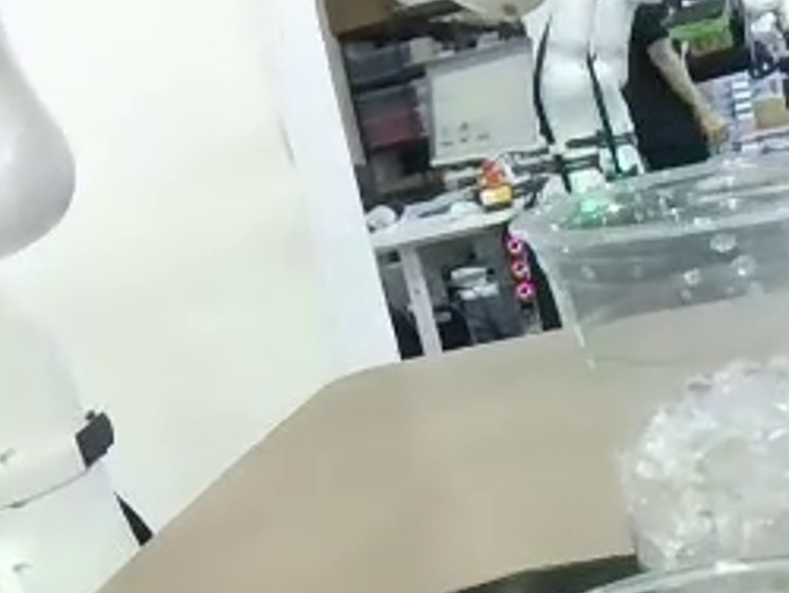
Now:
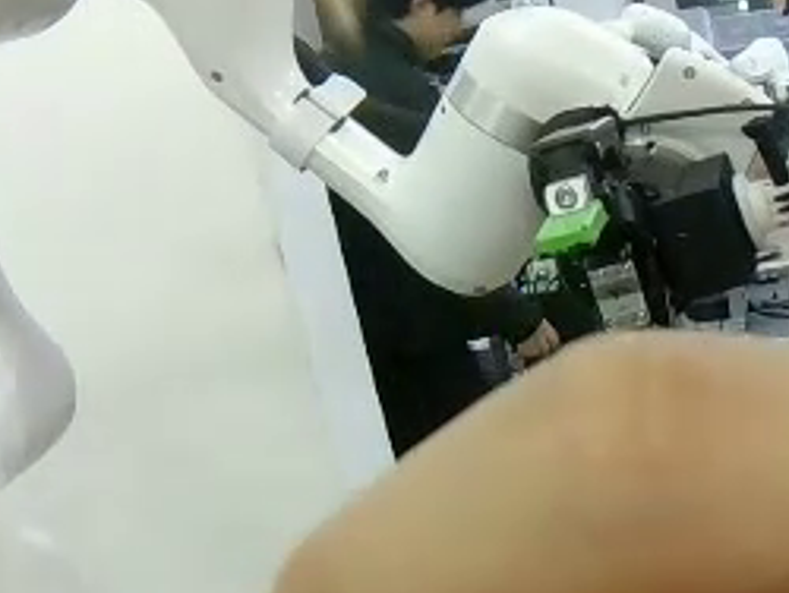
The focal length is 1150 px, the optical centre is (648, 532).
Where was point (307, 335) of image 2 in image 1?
[315, 231]
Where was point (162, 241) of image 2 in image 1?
[167, 138]
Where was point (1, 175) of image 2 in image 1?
hidden
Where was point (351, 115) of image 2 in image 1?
out of view
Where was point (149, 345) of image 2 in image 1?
[152, 246]
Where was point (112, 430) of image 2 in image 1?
[112, 337]
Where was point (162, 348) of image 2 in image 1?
[165, 249]
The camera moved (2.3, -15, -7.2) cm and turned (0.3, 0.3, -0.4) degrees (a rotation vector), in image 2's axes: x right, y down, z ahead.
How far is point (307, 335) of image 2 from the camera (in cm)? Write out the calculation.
Match in image 1: (315, 231)
Lens distortion: too large to triangulate
Estimated depth ≈ 179.4 cm
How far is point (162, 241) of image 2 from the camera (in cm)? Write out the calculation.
Match in image 1: (167, 138)
Lens distortion: too large to triangulate
Estimated depth ≈ 173.3 cm
